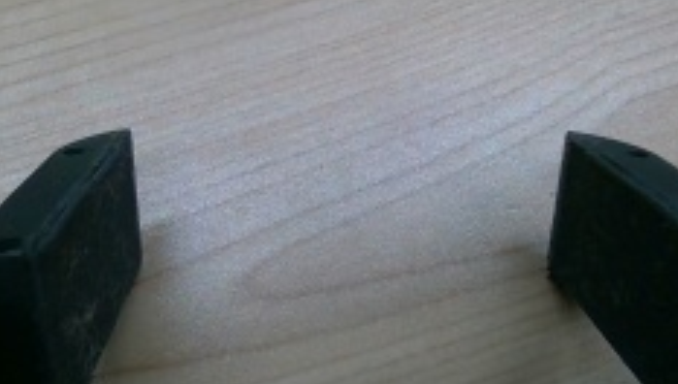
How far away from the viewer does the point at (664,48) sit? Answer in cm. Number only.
13.4
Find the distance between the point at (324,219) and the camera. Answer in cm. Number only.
11.2
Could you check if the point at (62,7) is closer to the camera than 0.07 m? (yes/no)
No.
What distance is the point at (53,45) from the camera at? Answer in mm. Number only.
120
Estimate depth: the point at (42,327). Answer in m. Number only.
0.062
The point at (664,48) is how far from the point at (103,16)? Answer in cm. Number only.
11.7
